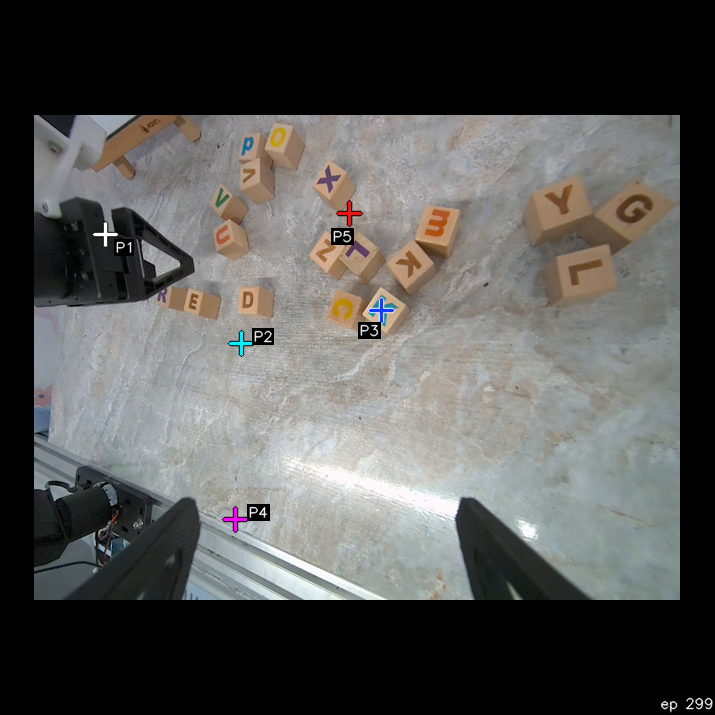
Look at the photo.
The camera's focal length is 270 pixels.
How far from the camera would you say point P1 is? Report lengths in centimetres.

18.1

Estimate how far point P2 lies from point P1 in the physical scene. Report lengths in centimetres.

17.7

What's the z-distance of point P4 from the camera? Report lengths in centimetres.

33.5

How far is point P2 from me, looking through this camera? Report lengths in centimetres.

34.2

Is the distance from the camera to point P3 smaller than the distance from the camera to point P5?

Yes.

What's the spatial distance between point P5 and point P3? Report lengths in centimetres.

12.1

